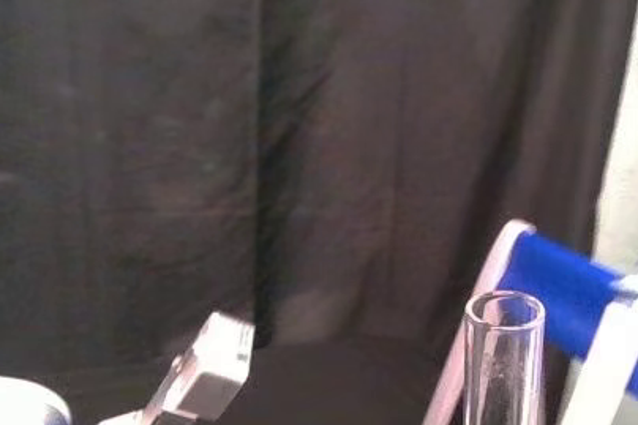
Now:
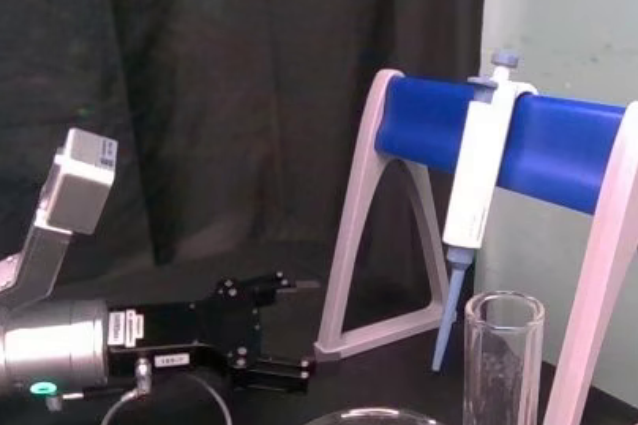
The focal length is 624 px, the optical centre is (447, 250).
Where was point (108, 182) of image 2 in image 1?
[240, 379]
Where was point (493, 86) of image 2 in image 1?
[637, 294]
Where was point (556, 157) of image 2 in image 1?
out of view
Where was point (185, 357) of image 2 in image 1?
out of view
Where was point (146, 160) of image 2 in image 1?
[262, 248]
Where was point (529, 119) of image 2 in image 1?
out of view
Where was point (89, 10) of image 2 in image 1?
[236, 110]
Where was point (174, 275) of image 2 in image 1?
[269, 363]
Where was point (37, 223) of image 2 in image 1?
[165, 406]
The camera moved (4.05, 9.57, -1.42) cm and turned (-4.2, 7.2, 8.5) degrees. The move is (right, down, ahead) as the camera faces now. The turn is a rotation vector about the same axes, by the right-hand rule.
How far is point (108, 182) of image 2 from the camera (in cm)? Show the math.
Same point in image 1: (240, 379)
Lens distortion: small
Without the rotation = (240, 379) rotated by (4.2, -7.2, -8.5) degrees = (172, 373)
Shift in y = 373 - 182 = 191 px
Pixels from centre = 373 - 250 = 123 px
Depth = (focal length * move down - pixels from centre * move ahead) / shift = (624 * 9.57 - 123 * (-1.42)) / 191 = (5971.68 - (-174.66)) / 191 = 6146.34 / 191 = 32.2 cm
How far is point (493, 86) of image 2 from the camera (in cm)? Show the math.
Same point in image 1: (637, 294)
Lens distortion: small
Without the rotation = (637, 294) rotated by (4.2, -7.2, -8.5) degrees = (555, 226)
Shift in y = 226 - 86 = 140 px
Pixels from centre = 226 - 250 = -24 px
Depth = (focal length * move down - pixels from centre * move ahead) / shift = (624 * 9.57 - (-24) * (-1.42)) / 140 = (5971.68 - 34.08) / 140 = 5937.6 / 140 = 42.4 cm
